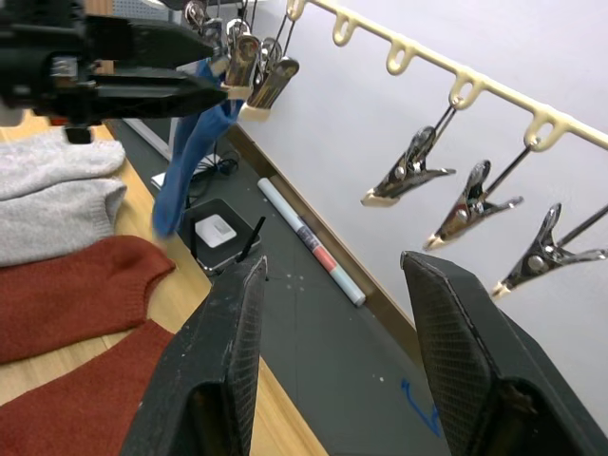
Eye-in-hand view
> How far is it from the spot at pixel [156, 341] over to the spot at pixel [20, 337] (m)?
roughly 0.090 m
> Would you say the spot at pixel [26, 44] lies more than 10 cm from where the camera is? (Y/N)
Y
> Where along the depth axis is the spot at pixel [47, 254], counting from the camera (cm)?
roughly 30.5 cm
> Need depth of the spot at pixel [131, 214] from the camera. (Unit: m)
roughly 0.379 m
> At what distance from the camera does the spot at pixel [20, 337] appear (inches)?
roughly 10.1 in
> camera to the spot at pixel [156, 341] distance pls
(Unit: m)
roughly 0.293 m
